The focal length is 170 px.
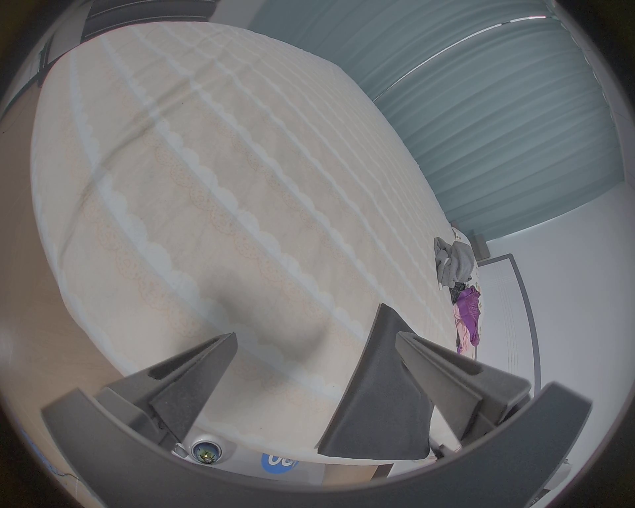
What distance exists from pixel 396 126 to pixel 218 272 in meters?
1.63

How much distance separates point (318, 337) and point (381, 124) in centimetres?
96.7

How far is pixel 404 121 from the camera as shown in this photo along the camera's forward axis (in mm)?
1067

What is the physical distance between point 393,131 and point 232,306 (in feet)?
4.08

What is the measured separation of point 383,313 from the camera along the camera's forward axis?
0.740ft

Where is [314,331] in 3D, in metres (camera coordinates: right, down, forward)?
(-0.003, 0.075, 0.159)

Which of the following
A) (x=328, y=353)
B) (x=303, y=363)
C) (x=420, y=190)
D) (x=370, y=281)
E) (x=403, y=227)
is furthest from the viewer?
(x=420, y=190)

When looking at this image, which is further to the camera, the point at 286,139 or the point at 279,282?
the point at 286,139

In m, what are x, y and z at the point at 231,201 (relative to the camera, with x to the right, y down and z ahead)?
(-0.077, -0.048, 0.142)

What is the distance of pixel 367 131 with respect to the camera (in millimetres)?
468

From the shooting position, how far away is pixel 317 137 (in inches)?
10.38

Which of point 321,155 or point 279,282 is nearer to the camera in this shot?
point 279,282

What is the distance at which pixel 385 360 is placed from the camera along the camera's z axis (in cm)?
19.6

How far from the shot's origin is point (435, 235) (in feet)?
2.02

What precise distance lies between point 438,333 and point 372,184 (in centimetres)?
42.4

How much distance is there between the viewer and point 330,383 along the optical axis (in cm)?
15.1

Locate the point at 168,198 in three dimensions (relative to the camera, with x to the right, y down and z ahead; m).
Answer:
(-0.118, -0.044, 0.107)

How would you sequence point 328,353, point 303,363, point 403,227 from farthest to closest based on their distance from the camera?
point 403,227
point 328,353
point 303,363

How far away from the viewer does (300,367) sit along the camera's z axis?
0.454 feet

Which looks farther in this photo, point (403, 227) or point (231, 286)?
point (403, 227)

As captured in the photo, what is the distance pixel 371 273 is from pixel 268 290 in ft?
0.52

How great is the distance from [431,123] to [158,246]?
5.520 ft

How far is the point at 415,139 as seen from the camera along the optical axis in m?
1.12
